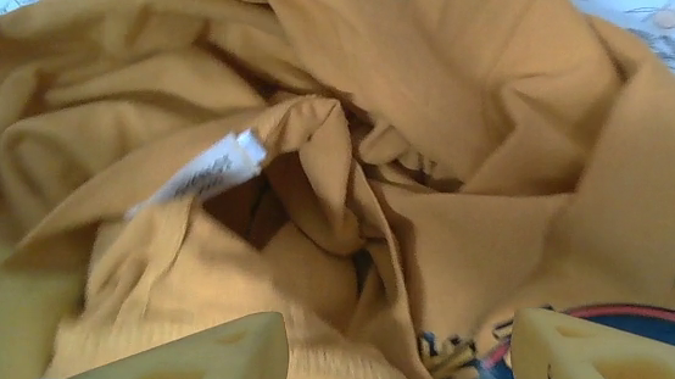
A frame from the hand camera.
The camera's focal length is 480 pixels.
**With depth held fixed, what translation aligns the gripper with the white label at [201, 170]? (Unit: inches) Format: JSON Count right and up as positive.**
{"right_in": -2.4, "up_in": 0.1}

**For this image, determine the depth of the white label at [201, 170]. (Unit: inches) Format: JSON**
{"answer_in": 6.0}

